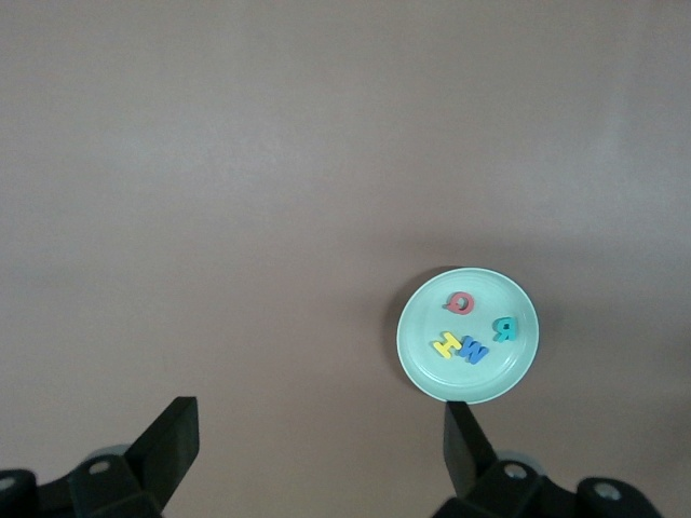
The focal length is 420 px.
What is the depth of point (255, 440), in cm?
63.6
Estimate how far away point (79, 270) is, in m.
0.594
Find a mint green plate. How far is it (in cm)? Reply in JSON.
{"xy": [455, 378], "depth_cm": 61.3}
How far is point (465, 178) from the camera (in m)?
0.575
